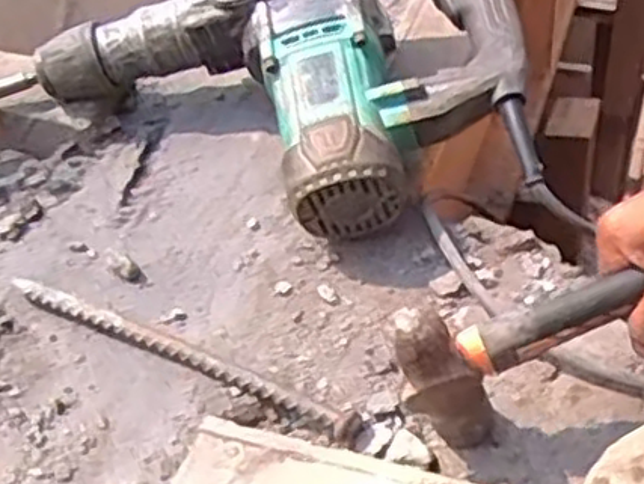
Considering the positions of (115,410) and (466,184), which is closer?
(115,410)

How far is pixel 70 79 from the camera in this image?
0.732m

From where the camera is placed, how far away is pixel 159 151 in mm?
746

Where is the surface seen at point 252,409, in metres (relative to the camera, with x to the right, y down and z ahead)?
(-0.043, 0.105, 0.574)

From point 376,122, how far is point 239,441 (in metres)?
0.225

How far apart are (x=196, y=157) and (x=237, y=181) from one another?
0.046 metres

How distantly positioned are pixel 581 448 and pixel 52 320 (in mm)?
359

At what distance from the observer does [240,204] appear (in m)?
0.696

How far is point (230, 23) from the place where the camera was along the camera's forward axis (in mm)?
697

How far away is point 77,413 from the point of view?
1.919ft

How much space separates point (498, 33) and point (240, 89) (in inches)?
9.26

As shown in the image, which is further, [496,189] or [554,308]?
[496,189]

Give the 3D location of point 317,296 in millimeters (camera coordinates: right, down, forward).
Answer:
(-3, 37, 630)

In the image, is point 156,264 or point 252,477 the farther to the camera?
point 156,264

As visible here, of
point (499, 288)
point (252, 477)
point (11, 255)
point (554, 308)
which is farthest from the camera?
point (11, 255)

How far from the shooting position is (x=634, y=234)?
0.460 meters

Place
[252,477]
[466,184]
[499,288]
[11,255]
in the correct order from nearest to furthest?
[252,477], [499,288], [11,255], [466,184]

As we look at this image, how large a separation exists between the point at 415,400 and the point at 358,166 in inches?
6.50

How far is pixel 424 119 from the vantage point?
2.063 ft

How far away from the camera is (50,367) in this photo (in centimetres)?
61.2

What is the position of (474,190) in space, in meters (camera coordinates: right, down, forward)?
(0.187, -0.063, 1.121)

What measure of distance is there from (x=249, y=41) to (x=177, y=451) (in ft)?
0.993

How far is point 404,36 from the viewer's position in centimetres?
78.2
